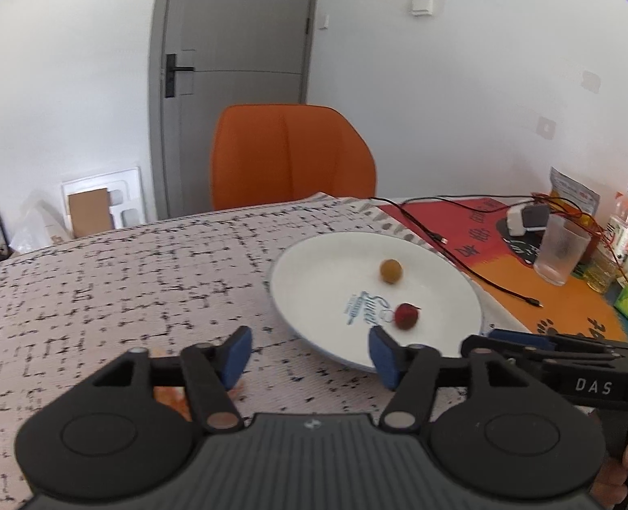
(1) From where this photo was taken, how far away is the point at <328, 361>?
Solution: About 24.2 cm
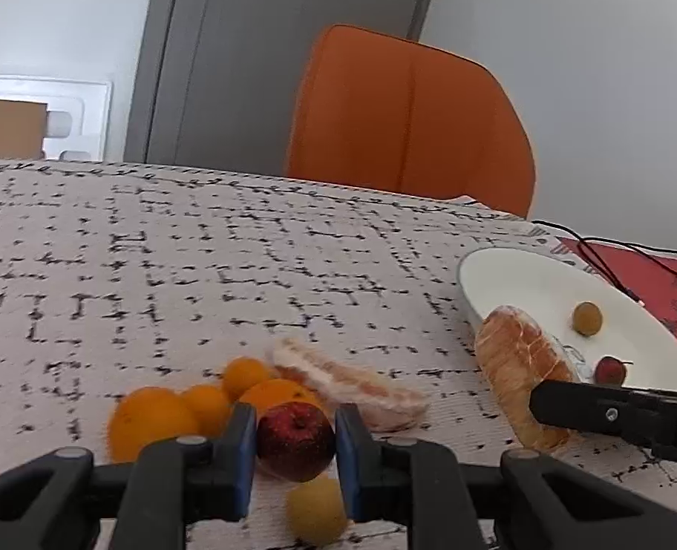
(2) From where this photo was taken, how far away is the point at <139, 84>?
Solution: About 152.4 cm
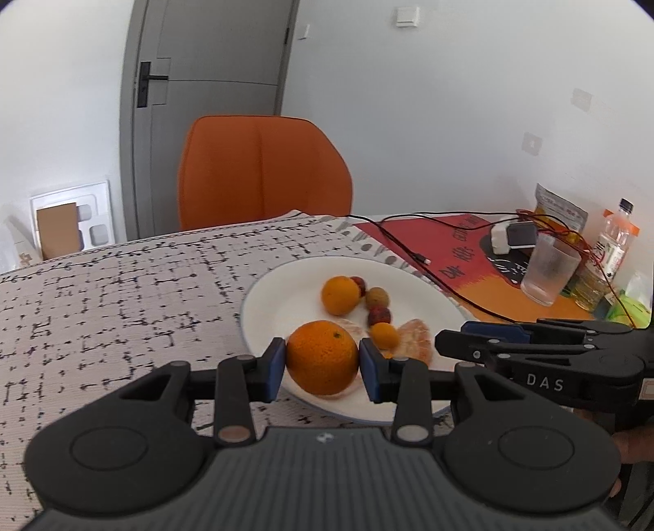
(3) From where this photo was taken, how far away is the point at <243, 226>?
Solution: About 46.3 cm
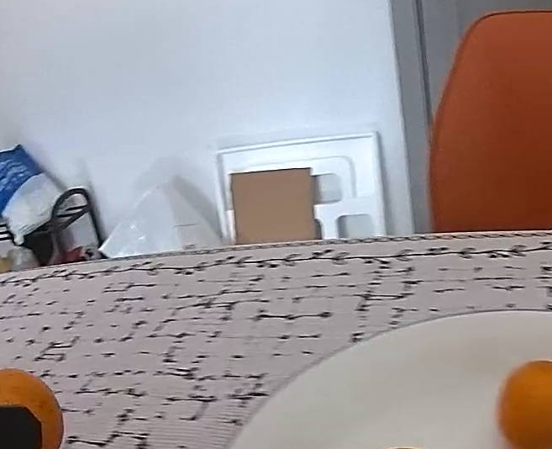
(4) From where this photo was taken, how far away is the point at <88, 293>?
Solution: About 49.4 cm
